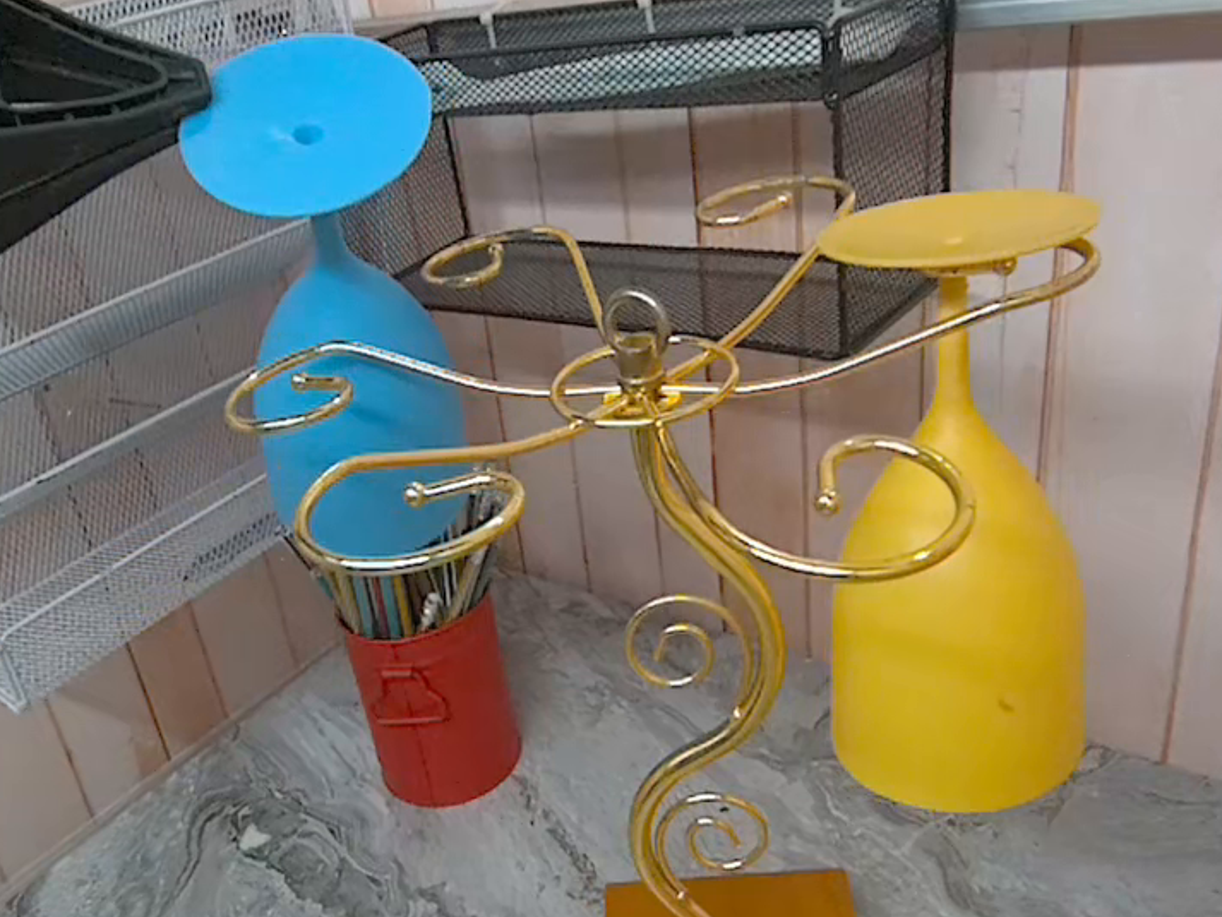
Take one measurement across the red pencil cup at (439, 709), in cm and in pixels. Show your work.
Actual span ≈ 8.4 cm
Edge pixels: (370, 727), (509, 692)
Span in the image = √((509 - 370)² + (727 - 692)²) = 143 px
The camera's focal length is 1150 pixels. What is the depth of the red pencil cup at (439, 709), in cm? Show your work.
Depth = focal length · actual span / span in the image = 1150 · 8.4 / 143 = 67.6 cm
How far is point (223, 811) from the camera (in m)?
0.733
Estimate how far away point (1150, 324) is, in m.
0.558
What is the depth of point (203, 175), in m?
0.330
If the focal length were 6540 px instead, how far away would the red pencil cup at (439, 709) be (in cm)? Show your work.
Depth = focal length · actual span / span in the image = 6540 · 8.4 / 143 = 384.2 cm
